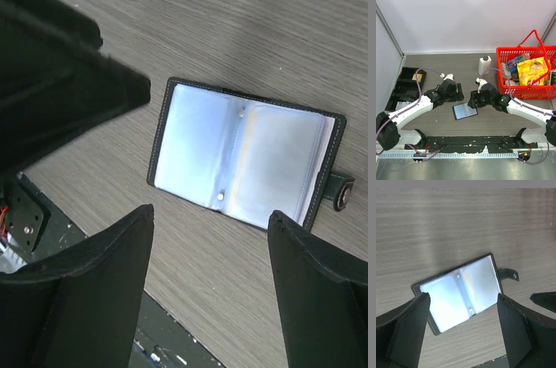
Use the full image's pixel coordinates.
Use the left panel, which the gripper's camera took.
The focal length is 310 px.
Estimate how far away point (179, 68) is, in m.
0.277
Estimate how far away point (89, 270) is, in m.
0.075
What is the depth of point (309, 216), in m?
0.232
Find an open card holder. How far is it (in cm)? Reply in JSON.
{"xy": [245, 151], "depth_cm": 24.7}
